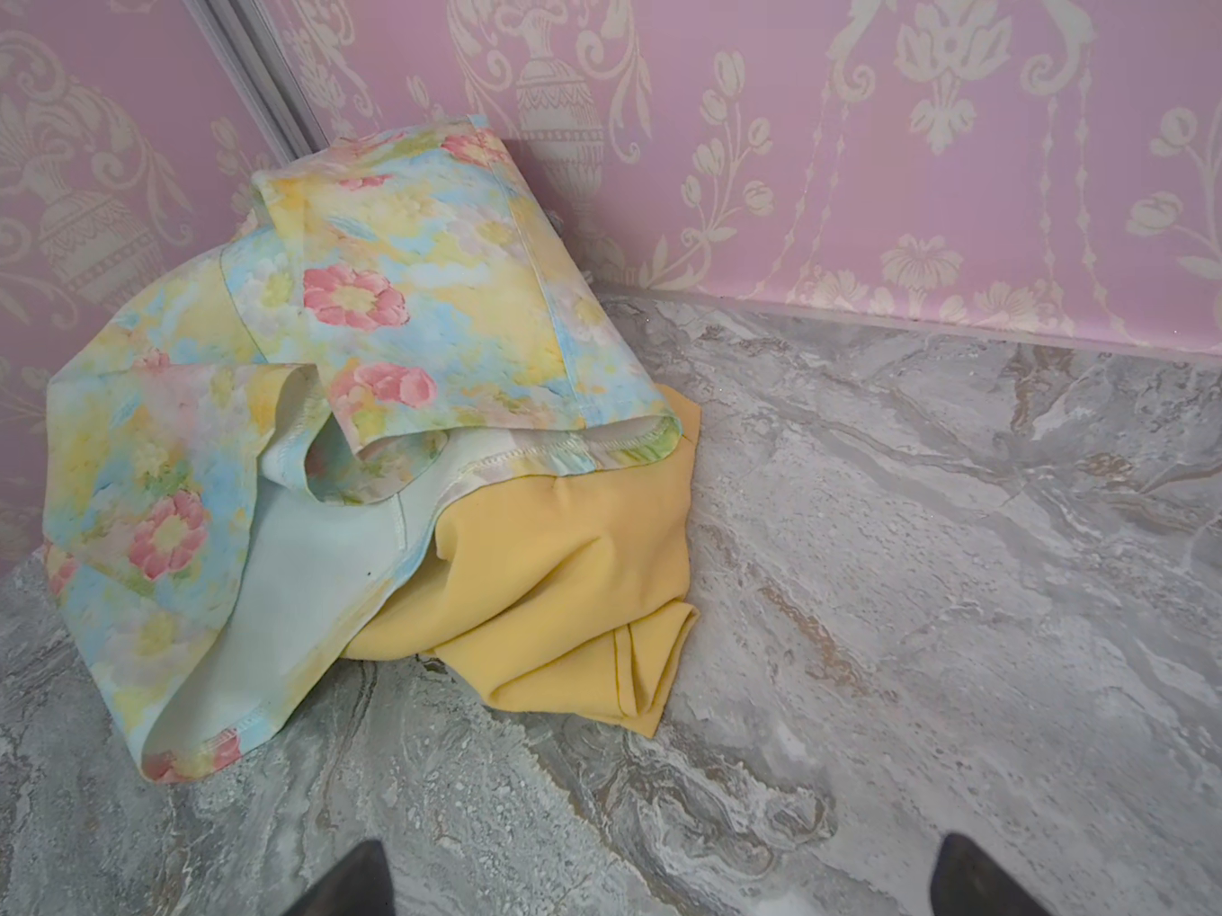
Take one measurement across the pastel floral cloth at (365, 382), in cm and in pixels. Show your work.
Physical size ≈ 34.3 cm
Opposite edges: (57, 602), (560, 244)
Apparent size = √((560 − 57)² + (602 − 244)²) = 617 px
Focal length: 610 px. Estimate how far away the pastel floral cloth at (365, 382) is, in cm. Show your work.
Distance from the camera = focal length × physical size / apparent size = 610 × 34.3 / 617 = 33.9 cm
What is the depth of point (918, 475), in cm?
33.9
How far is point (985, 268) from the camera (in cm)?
39.6
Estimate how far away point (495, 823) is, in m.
0.272
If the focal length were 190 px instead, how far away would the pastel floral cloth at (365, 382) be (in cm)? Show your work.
Distance from the camera = focal length × physical size / apparent size = 190 × 34.3 / 617 = 10.6 cm
